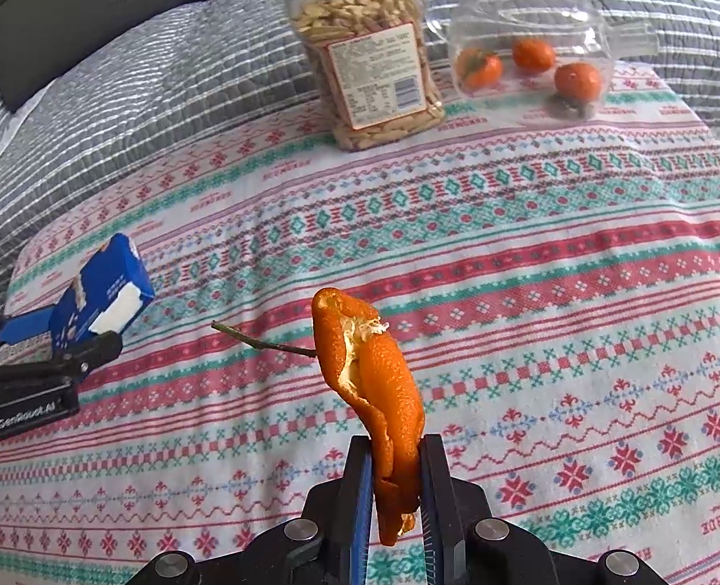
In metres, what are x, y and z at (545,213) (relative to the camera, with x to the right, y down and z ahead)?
(0.119, -0.054, 0.246)

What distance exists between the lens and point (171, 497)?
0.698 ft

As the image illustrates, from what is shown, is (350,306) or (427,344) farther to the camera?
(427,344)

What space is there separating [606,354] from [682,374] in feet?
0.15

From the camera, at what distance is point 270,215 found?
30.2 cm

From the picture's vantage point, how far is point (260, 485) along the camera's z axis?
0.667 ft

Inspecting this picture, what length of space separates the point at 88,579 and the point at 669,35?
729 mm

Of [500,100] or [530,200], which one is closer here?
[530,200]

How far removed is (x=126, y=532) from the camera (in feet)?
0.68

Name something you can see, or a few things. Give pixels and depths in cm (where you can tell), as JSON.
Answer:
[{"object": "glass jar", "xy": [533, 37]}, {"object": "curled orange peel", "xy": [379, 382], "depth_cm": 10.4}, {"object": "thin brown twig", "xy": [259, 343], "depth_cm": 24.7}]

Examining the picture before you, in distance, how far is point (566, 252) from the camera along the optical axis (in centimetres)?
22.8

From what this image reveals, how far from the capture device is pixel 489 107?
316 millimetres

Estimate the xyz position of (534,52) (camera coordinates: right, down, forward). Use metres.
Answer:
(0.136, -0.203, 0.276)

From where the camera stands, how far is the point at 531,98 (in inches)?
12.38

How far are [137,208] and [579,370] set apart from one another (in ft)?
1.30

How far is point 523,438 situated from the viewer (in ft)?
0.59

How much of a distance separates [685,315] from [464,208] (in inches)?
6.16

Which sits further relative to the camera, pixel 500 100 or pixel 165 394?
pixel 500 100
